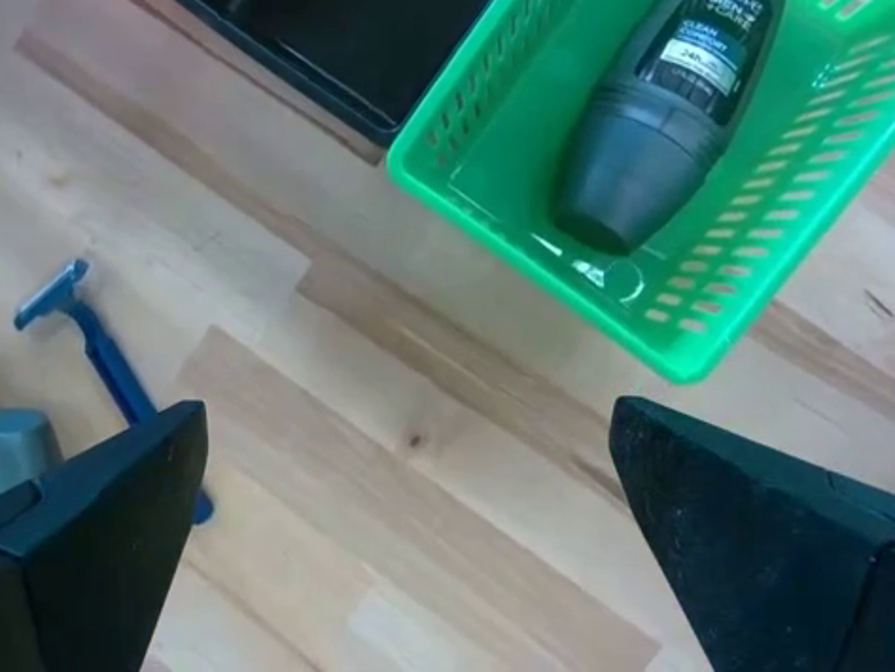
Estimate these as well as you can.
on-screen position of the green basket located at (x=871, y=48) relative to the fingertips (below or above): above
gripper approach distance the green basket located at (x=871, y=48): 5 in
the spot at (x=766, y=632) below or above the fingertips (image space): below
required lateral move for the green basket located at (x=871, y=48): right
